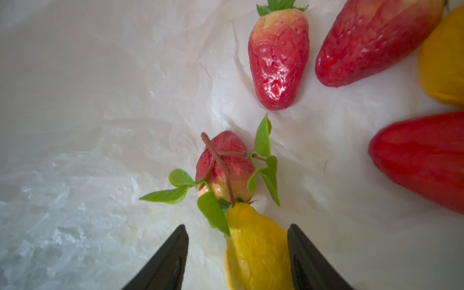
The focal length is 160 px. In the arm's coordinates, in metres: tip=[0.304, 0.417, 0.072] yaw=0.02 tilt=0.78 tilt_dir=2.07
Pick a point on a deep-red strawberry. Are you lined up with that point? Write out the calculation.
Deep-red strawberry: pixel (422, 158)
Spot straight below the gripper: (235, 234)
Offset right in the picture ≈ 0.102 m
Offset up in the picture ≈ 0.040 m
Picture right, in the arm's axes = (cos(yaw), sin(yaw)) = (cos(0.02), sin(0.02)) = (1.000, 0.020)
Picture up, in the arm's axes = (-sin(yaw), cos(yaw)) = (-0.020, 1.000)
Move = offset right · picture right + offset up · picture up = 0.102 · (1.000, 0.020) + 0.040 · (-0.020, 1.000) = (0.101, 0.042) m
Goal = tip + move = (0.304, 0.417) + (0.101, 0.042) = (0.405, 0.459) m
Distance to move = √(0.101² + 0.042²) = 0.109 m
Lined up (within 0.02 m)? 0.109 ≥ 0.02, so no
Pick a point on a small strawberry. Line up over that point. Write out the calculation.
Small strawberry: pixel (235, 170)
Spot straight below the gripper: (235, 234)
Offset right in the picture ≈ -0.010 m
Offset up in the picture ≈ 0.035 m
Picture right, in the arm's axes = (cos(yaw), sin(yaw)) = (cos(0.02), sin(0.02)) = (1.000, 0.020)
Picture up, in the arm's axes = (-sin(yaw), cos(yaw)) = (-0.020, 1.000)
Move = offset right · picture right + offset up · picture up = -0.010 · (1.000, 0.020) + 0.035 · (-0.020, 1.000) = (-0.011, 0.035) m
Goal = tip + move = (0.304, 0.417) + (-0.011, 0.035) = (0.293, 0.452) m
Distance to move = √((-0.011)² + 0.035²) = 0.037 m
Lined up before moving (within 0.02 m)? 0.037 ≥ 0.02, so no
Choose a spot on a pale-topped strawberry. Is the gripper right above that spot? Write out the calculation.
Pale-topped strawberry: pixel (277, 57)
Spot straight below the gripper: (235, 234)
Offset right in the picture ≈ 0.027 m
Offset up in the picture ≈ 0.115 m
Picture right, in the arm's axes = (cos(yaw), sin(yaw)) = (cos(0.02), sin(0.02)) = (1.000, 0.020)
Picture up, in the arm's axes = (-sin(yaw), cos(yaw)) = (-0.020, 1.000)
Move = offset right · picture right + offset up · picture up = 0.027 · (1.000, 0.020) + 0.115 · (-0.020, 1.000) = (0.025, 0.116) m
Goal = tip + move = (0.304, 0.417) + (0.025, 0.116) = (0.329, 0.533) m
Distance to move = √(0.025² + 0.116²) = 0.119 m
Lined up (within 0.02 m)? 0.119 ≥ 0.02, so no
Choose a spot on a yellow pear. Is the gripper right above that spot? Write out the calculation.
Yellow pear: pixel (256, 250)
Spot straight below the gripper: (235, 234)
Offset right in the picture ≈ 0.013 m
Offset up in the picture ≈ -0.006 m
Picture right, in the arm's axes = (cos(yaw), sin(yaw)) = (cos(0.02), sin(0.02)) = (1.000, 0.020)
Picture up, in the arm's axes = (-sin(yaw), cos(yaw)) = (-0.020, 1.000)
Move = offset right · picture right + offset up · picture up = 0.013 · (1.000, 0.020) + (-0.006) · (-0.020, 1.000) = (0.013, -0.006) m
Goal = tip + move = (0.304, 0.417) + (0.013, -0.006) = (0.317, 0.411) m
Distance to move = √(0.013² + (-0.006)²) = 0.014 m
Lined up (within 0.02 m)? 0.014 < 0.02, so yes
